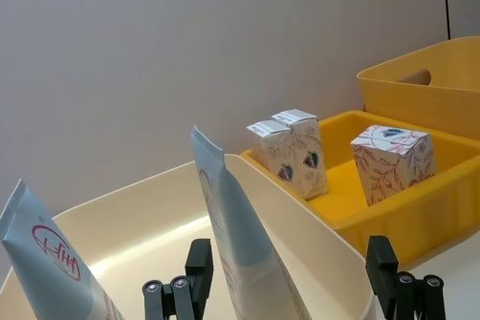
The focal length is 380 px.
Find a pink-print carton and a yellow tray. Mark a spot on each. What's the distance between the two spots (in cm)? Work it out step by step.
Pink-print carton: pixel (394, 157), depth ~ 30.3 cm
Yellow tray: pixel (427, 214), depth ~ 31.2 cm
Difference across the image ~ 5.6 cm
Depth difference = 31.2 - 30.3 = 0.9 cm
Distance = sqrt(difference across the image**2 + depth difference**2) = sqrt(5.6**2 + 0.9**2) = 5.7 cm
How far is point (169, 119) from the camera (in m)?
0.455
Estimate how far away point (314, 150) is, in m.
0.444
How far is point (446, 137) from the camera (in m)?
0.374
